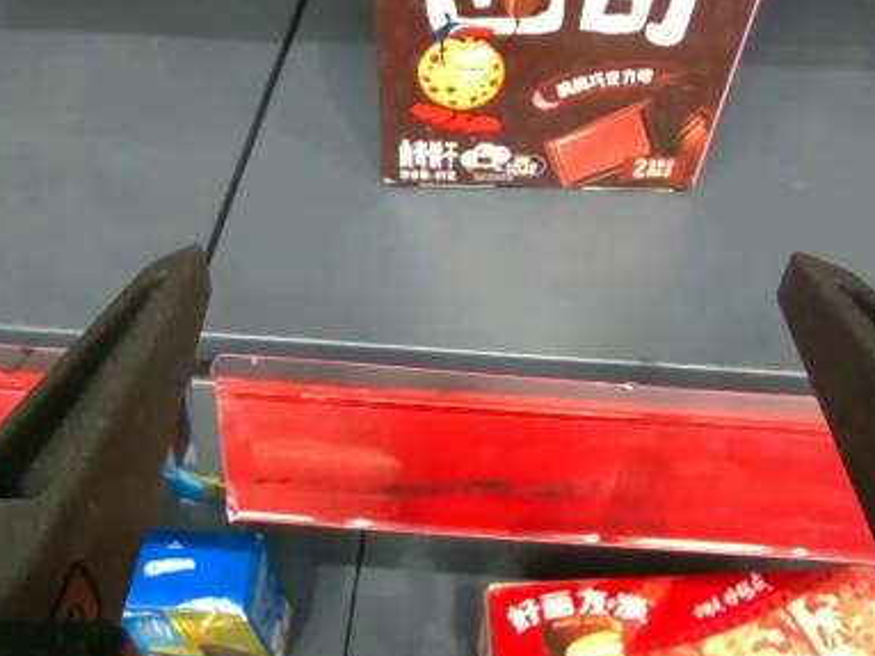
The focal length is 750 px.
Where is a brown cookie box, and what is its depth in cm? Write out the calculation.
Position in the image: (574, 24)
Edge pixels: (378, 38), (745, 38)
Apparent span = 745 - 378 = 367 px
Real span ≈ 9.1 cm
Depth = focal length · real span / apparent span = 750 · 9.1 / 367 = 18.6 cm
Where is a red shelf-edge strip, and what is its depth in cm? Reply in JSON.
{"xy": [633, 469], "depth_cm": 18.8}
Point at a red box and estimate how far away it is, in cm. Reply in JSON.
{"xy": [704, 629], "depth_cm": 45.5}
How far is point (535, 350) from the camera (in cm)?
18.8
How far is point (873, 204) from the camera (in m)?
0.222
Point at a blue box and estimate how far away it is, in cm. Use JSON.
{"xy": [209, 597], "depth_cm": 52.1}
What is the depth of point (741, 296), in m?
0.199
